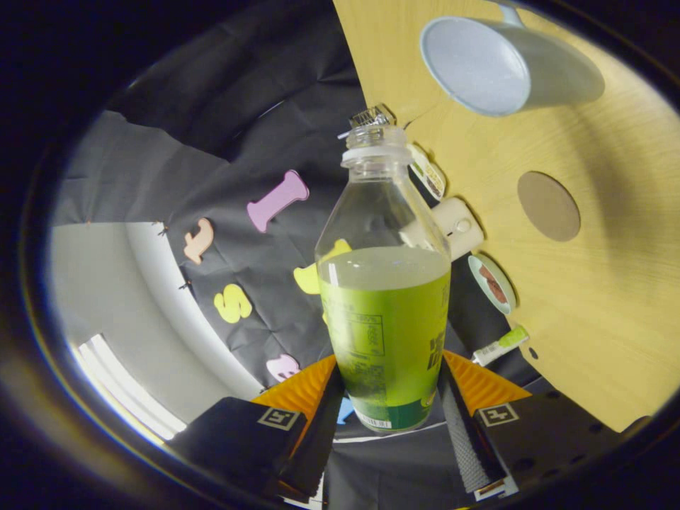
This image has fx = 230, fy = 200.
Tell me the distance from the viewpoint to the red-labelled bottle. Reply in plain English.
I don't see any red-labelled bottle in this image.
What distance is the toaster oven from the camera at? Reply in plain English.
This photo doesn't show any toaster oven.
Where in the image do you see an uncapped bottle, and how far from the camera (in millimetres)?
(385, 304), 85 mm
